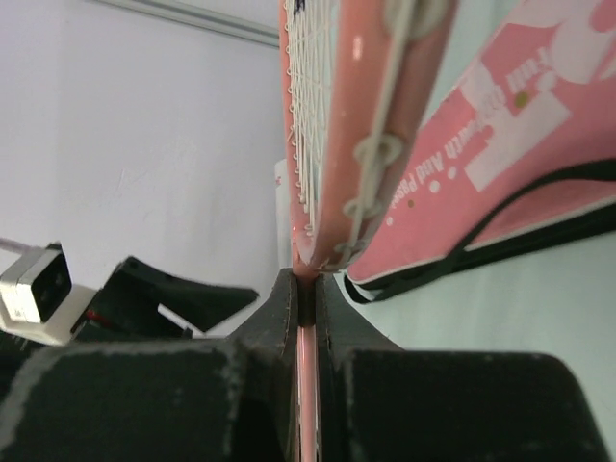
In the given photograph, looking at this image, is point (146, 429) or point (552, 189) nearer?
point (146, 429)

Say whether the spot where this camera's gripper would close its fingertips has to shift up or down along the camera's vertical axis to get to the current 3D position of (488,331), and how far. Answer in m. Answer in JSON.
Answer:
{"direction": "down", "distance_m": 0.061}

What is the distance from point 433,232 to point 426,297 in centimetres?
6.7

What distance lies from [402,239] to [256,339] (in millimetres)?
330

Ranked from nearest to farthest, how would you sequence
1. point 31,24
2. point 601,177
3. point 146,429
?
1. point 146,429
2. point 601,177
3. point 31,24

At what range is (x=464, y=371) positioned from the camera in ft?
0.107

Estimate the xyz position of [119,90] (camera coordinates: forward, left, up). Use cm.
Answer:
(71.4, 36.9, 27.3)

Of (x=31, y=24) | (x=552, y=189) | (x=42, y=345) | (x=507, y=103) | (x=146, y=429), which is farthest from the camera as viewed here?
(x=31, y=24)

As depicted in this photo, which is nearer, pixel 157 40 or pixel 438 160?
pixel 438 160

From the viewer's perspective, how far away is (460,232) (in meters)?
0.315

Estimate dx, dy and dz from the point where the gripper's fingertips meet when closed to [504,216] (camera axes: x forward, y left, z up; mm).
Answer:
(125, -143, 30)

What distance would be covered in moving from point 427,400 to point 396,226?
1.261 ft

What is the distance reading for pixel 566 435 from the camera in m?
0.029

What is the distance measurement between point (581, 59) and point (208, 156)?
0.675 m

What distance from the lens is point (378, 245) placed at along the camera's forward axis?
0.433 metres

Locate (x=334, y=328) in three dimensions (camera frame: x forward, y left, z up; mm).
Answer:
(86, -5, -22)

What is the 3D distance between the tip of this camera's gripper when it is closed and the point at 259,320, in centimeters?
5.9

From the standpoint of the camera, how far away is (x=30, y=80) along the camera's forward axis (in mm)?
661

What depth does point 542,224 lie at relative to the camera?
24.9cm

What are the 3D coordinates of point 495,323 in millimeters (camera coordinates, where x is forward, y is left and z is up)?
(292, -143, -71)

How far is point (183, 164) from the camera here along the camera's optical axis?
766 millimetres

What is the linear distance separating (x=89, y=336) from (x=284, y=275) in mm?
238

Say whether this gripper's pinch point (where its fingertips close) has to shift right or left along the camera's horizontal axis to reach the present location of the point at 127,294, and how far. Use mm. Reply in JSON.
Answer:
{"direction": "left", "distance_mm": 161}

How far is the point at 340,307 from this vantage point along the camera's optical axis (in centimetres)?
10.1

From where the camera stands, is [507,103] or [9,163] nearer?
[507,103]

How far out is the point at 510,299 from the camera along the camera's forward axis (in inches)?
11.03

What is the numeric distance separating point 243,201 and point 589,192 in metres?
0.673
